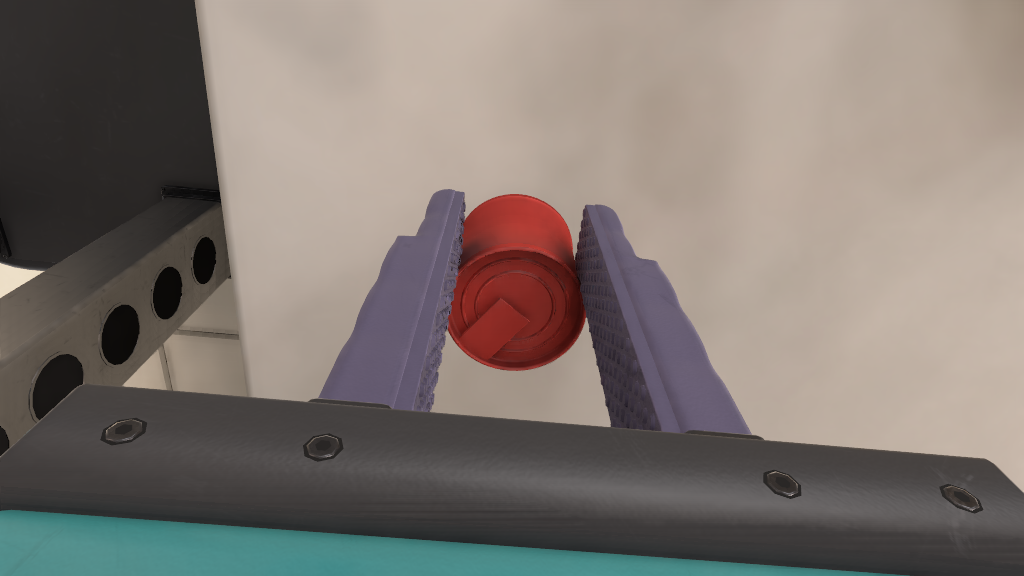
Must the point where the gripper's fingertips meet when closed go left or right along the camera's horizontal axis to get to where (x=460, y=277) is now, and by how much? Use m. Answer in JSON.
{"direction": "left", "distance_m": 0.021}

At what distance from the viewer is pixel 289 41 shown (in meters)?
0.277

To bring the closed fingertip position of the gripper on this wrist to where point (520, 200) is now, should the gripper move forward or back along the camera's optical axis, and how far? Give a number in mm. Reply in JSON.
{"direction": "forward", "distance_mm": 24}

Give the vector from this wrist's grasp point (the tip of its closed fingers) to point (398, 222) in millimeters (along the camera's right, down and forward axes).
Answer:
(-67, -15, 112)

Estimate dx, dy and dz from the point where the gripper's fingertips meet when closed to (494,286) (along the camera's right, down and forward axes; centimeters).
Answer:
(-0.9, 2.1, -0.9)

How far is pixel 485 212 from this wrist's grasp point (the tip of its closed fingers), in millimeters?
25

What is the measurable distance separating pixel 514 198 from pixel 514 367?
6.9 centimetres

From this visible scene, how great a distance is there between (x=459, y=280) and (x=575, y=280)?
0.130ft

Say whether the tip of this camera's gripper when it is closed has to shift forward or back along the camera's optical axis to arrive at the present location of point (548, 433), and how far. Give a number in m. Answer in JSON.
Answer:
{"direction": "back", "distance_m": 0.129}

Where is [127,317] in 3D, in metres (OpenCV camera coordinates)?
(-0.421, 0.032, 0.630)

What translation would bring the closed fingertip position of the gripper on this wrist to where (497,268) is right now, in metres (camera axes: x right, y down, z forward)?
(-0.008, 0.015, -0.012)

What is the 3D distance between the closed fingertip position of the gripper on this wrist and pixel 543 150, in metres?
0.108

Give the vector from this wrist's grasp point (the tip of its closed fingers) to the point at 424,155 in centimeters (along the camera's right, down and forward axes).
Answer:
(-4.9, -4.8, 9.5)

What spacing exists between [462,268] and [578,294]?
0.136 feet

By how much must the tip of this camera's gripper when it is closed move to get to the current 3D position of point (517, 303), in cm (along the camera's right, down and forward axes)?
(-0.2, 2.7, -0.6)

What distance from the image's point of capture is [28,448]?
66 millimetres

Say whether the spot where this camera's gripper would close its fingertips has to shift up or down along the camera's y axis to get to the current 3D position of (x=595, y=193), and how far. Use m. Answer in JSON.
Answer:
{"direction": "up", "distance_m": 0.030}

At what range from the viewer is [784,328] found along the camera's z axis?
35.2 cm

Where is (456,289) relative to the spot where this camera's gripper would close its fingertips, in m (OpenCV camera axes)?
(-0.023, 0.022, -0.008)

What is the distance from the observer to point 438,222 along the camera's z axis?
17.0 centimetres
